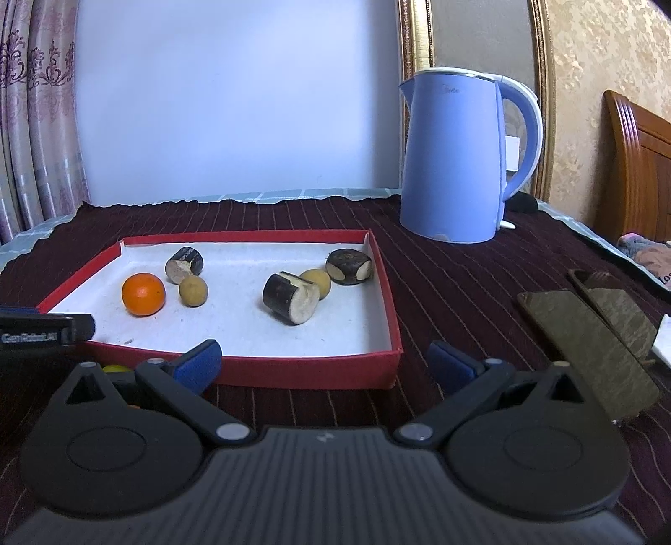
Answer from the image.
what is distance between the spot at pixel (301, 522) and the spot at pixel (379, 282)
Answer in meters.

Around 0.234m.

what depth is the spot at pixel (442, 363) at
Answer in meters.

0.108m.

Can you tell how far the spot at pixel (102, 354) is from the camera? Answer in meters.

Approximately 0.179m.

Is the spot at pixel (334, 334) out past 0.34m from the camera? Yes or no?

no

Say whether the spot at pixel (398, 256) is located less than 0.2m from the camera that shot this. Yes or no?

no

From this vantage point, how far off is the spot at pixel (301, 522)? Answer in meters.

Depth: 0.035m.

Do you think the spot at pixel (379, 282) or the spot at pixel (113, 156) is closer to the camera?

the spot at pixel (379, 282)

